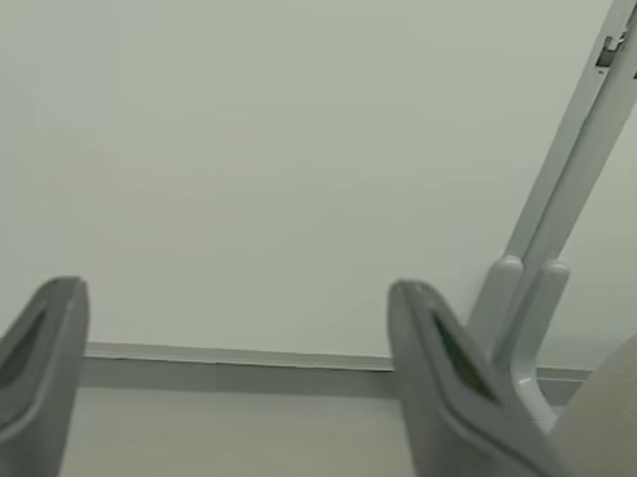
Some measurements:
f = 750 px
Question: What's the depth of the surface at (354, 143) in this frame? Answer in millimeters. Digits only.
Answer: 750

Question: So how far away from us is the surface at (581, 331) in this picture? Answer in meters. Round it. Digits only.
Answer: 0.97

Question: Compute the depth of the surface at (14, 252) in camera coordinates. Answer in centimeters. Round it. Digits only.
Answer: 69

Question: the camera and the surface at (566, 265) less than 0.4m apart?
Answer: No

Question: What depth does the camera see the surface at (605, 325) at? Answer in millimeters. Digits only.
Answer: 981

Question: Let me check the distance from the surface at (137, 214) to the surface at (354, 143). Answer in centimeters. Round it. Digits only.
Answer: 22

